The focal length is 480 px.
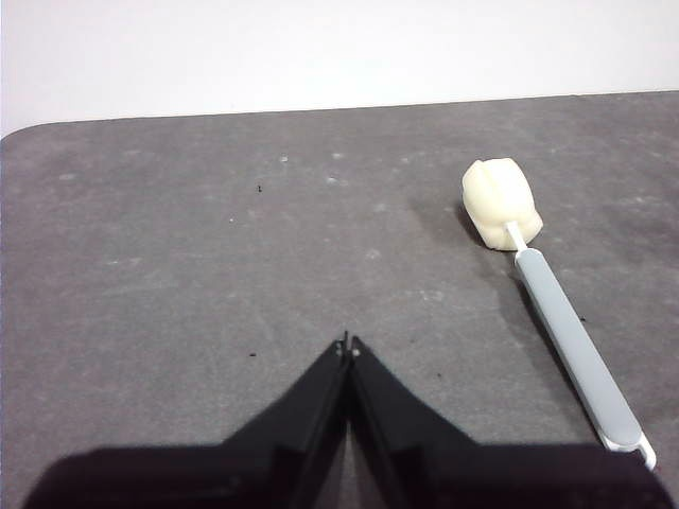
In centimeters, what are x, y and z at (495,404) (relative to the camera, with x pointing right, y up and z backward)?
(8.1, -8.2, -26.5)

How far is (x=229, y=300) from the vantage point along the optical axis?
347 mm

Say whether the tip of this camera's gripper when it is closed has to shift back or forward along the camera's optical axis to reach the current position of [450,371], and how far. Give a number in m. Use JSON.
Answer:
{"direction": "forward", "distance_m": 0.152}

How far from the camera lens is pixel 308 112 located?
2.410 feet

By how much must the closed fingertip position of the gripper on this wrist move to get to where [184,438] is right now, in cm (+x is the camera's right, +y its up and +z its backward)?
(-8.4, -6.8, -11.7)

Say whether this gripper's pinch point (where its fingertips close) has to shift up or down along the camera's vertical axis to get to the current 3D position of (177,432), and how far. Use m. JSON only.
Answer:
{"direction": "down", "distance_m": 0.066}

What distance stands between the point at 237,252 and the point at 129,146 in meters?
0.318

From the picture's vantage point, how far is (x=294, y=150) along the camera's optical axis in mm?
604

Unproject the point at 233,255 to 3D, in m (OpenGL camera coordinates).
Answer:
(-0.094, 0.000, -0.399)

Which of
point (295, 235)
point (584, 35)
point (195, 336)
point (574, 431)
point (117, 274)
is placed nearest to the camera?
point (574, 431)

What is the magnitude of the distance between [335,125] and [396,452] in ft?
2.127

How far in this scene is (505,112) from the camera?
717 mm

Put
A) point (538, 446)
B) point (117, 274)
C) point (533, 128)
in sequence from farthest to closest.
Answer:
point (533, 128), point (117, 274), point (538, 446)

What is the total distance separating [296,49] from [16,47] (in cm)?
37.1

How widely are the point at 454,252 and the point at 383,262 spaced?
6.1cm

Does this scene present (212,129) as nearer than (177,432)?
No

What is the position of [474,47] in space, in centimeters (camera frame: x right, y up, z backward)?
(18.8, 30.8, -71.5)

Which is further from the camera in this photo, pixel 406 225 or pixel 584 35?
pixel 584 35

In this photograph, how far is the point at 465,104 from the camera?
75.8 centimetres

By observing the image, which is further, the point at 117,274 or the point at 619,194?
the point at 619,194

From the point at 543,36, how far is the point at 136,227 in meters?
0.633

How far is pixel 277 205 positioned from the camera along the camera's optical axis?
1.560 feet

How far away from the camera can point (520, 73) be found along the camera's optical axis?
0.746m

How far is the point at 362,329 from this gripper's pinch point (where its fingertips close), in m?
0.186

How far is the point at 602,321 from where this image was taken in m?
0.323

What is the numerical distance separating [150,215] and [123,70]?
330 millimetres

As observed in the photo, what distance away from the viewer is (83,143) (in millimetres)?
630
